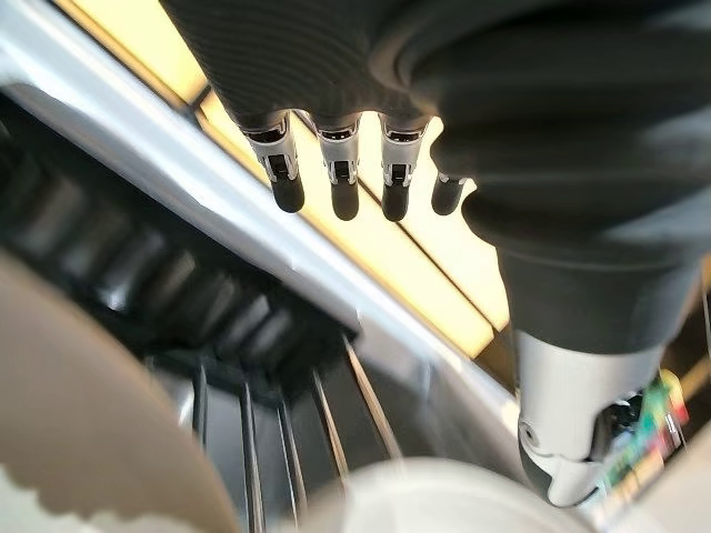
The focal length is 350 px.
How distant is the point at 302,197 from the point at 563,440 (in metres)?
0.138

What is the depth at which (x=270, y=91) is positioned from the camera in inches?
3.01

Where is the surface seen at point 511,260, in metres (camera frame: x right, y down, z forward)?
(0.026, -0.004, 0.060)

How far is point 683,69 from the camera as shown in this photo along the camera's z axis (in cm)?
3.7

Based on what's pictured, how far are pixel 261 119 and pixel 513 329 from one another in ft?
0.302

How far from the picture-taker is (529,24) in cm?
4.1

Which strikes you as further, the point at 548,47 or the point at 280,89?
the point at 280,89

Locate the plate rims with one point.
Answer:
(89, 411)

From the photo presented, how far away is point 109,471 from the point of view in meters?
0.110

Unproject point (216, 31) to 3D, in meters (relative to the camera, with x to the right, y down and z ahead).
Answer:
(-0.026, -0.045, 0.061)

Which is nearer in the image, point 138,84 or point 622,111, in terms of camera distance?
point 622,111

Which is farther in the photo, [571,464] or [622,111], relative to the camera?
[571,464]

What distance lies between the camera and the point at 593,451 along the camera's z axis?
0.069 metres

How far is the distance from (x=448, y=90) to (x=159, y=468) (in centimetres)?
14.6

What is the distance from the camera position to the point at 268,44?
6.3 centimetres

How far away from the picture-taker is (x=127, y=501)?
0.354ft

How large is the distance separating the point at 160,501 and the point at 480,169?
13.9 cm

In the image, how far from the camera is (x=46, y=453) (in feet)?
0.328
